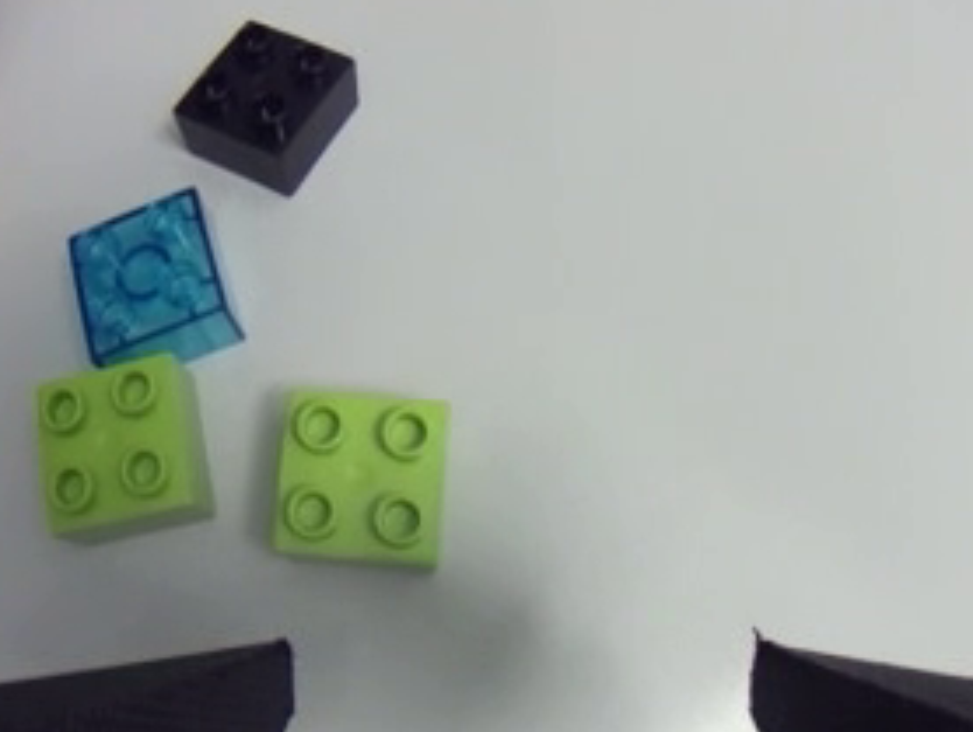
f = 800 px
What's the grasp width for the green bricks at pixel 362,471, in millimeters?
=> roughly 32 millimeters
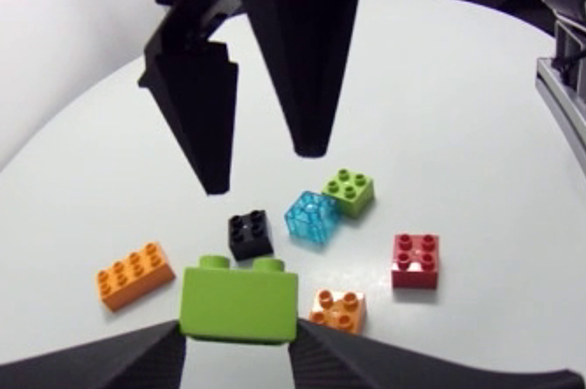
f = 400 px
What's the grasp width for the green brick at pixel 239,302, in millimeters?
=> roughly 21 millimeters
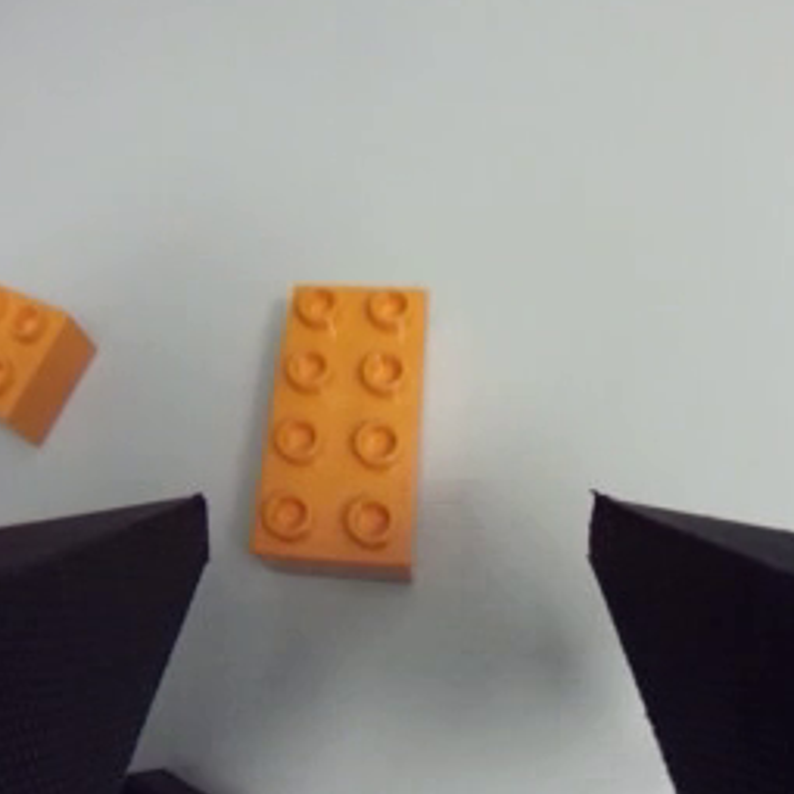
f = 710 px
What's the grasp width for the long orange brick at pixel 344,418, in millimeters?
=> roughly 30 millimeters
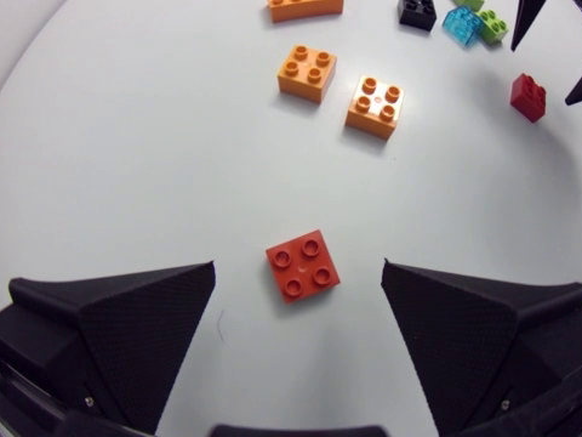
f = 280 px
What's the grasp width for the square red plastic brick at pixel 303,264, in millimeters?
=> roughly 32 millimeters
